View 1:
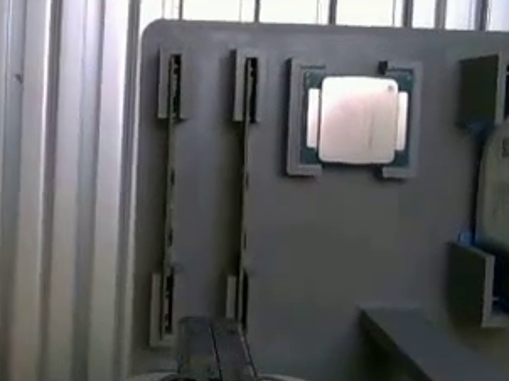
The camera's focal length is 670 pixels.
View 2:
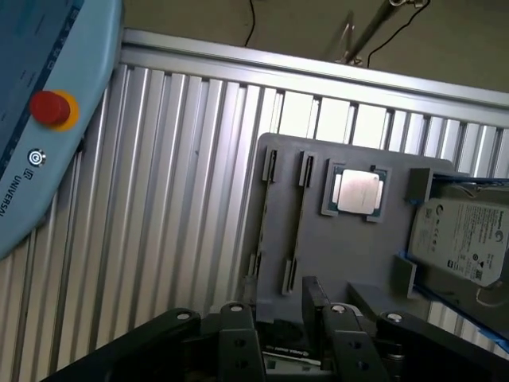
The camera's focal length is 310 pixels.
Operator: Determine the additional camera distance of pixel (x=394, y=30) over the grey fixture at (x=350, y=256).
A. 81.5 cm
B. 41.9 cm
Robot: A. 81.5 cm
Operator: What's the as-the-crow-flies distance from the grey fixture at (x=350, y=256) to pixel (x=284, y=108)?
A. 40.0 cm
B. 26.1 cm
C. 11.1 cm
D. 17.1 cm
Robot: D. 17.1 cm
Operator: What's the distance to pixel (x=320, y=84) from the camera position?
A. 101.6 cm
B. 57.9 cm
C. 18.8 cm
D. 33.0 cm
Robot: D. 33.0 cm
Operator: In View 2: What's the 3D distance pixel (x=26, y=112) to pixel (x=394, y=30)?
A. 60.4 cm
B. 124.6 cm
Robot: B. 124.6 cm
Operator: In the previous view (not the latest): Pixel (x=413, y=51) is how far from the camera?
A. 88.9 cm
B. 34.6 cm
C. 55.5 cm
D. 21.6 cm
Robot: B. 34.6 cm
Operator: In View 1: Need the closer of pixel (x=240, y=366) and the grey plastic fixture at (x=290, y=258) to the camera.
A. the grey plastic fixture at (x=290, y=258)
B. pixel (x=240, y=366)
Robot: B. pixel (x=240, y=366)
